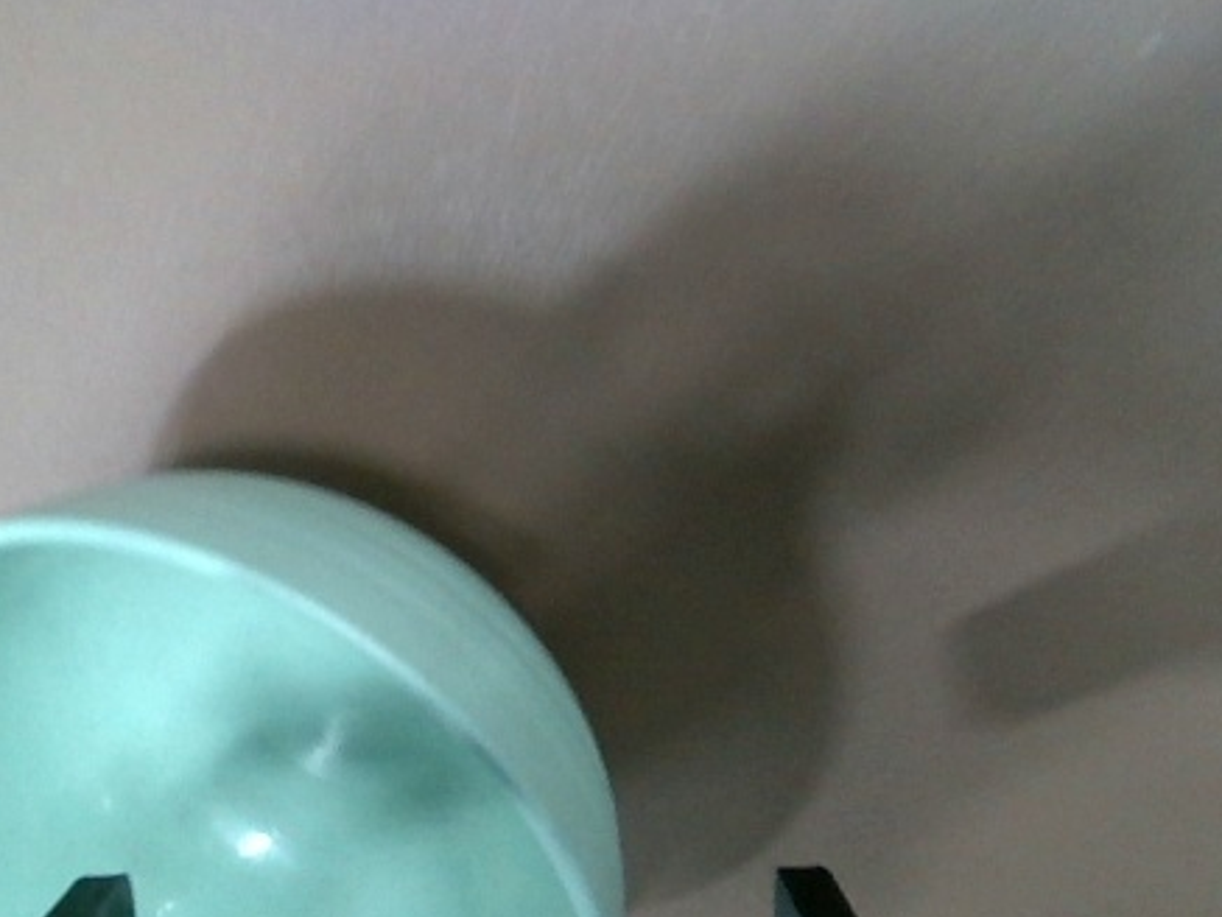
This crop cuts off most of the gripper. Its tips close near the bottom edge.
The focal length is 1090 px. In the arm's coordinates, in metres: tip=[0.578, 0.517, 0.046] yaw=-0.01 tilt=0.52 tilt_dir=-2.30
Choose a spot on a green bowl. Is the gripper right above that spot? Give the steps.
Green bowl: at (275, 739)
Where the gripper would land: (553, 709)
Offset right in the image ≈ -0.052 m
Offset up in the image ≈ -0.012 m
Image right, in the arm's axes = (cos(yaw), sin(yaw)) = (cos(-0.01), sin(-0.01)) = (1.000, -0.010)
Image up, in the arm's axes = (-sin(yaw), cos(yaw)) = (0.010, 1.000)
Move = offset right × image right + offset up × image up = -0.052 × (1.000, -0.010) + (-0.012) × (0.010, 1.000) = (-0.052, -0.011) m
Target = tip + move = (0.578, 0.517) + (-0.052, -0.011) = (0.526, 0.506) m
Distance to move = √((-0.052)² + (-0.011)²) = 0.053 m
Lined up (within 0.02 m)? 0.053 ≥ 0.02, so no
